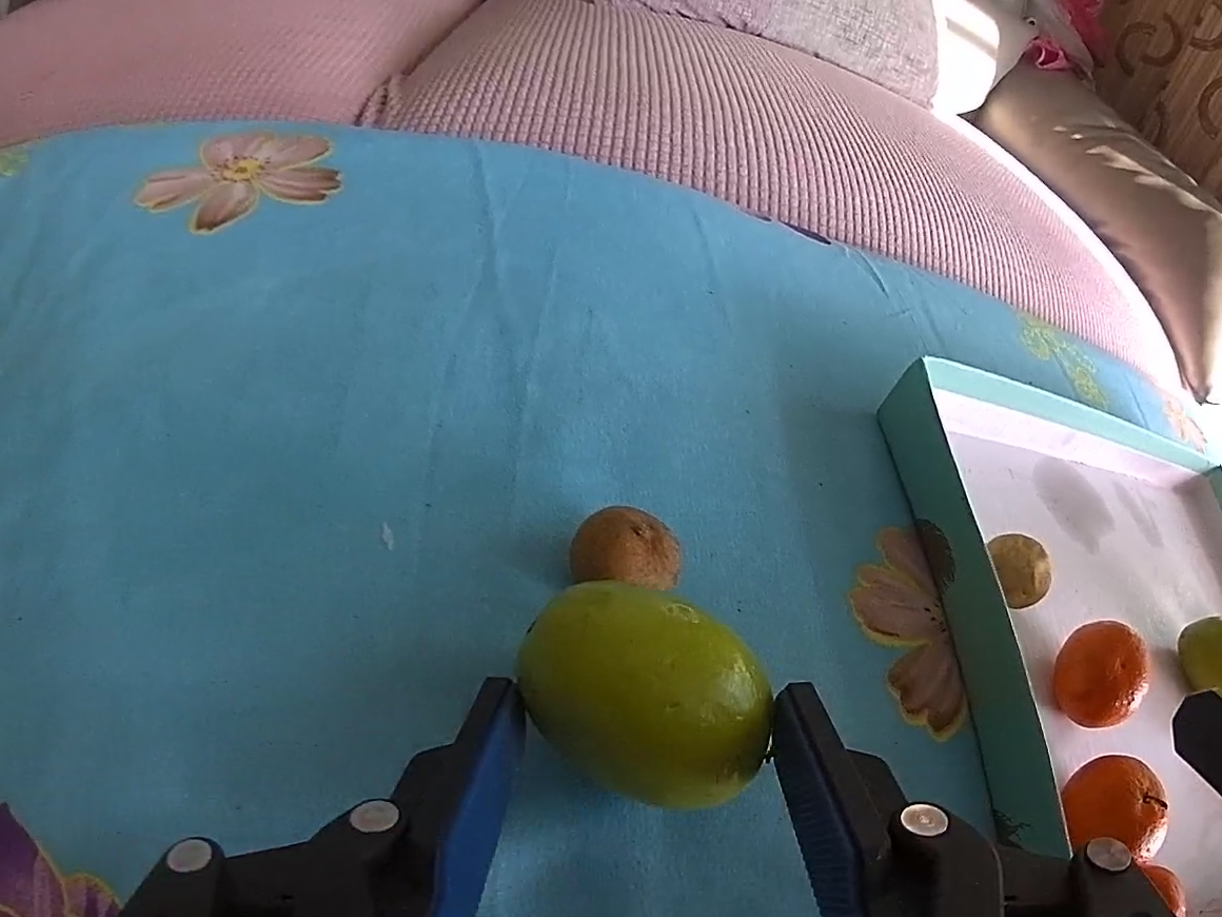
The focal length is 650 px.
Would you say the large green fruit at pixel [647, 693] is narrower than 29 mm? Reply YES or NO. Answer: NO.
Keeping the large green fruit at pixel [647, 693] where it is, which way must the blue flowered cloth at pixel [208, 467] be moved to reach it, right or left? Answer: right
As the image shows it, is the blue flowered cloth at pixel [208, 467] left or right of the small brown fruit at pixel [624, 544]? Answer: left
With the small brown fruit at pixel [624, 544] as the fixed target, is the large green fruit at pixel [647, 693] moved down or up in the image? Answer: up
